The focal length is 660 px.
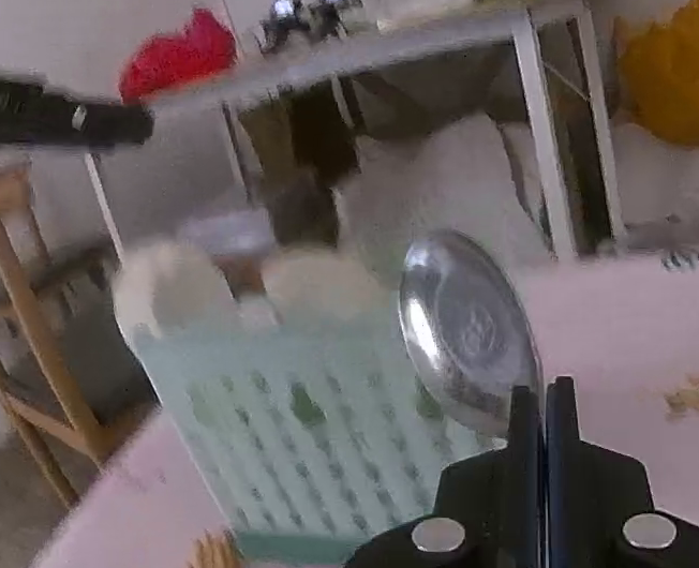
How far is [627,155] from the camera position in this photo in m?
1.628

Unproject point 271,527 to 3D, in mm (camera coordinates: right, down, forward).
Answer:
(-46, 126, 330)

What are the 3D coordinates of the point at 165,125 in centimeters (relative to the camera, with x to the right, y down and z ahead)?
(-67.5, -53.7, 225.3)

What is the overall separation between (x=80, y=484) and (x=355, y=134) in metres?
1.497

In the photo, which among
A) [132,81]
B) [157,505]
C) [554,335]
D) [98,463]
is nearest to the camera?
[157,505]

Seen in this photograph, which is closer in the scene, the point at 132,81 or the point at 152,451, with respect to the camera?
the point at 152,451

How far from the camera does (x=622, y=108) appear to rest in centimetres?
164.2

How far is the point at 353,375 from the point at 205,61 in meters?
1.260

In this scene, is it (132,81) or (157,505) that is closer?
(157,505)

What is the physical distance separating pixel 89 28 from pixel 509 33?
1692 mm

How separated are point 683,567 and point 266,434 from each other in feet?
0.808

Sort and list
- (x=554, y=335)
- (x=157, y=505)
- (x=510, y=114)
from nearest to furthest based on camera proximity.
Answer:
(x=157, y=505), (x=554, y=335), (x=510, y=114)

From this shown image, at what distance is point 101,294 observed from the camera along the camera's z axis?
1.838 meters

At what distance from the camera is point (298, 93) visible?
2090mm

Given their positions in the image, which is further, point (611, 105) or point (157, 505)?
point (611, 105)

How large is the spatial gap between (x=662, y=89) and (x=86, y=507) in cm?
158.3

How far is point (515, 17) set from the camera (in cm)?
89.9

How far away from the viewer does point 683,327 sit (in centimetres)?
41.3

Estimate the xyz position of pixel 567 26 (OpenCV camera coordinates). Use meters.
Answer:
(0.612, -0.760, 1.757)

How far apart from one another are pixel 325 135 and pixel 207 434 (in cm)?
197.8

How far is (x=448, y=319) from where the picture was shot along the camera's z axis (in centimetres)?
14.0

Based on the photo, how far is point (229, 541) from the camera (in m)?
0.363

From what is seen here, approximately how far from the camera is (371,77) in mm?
2048
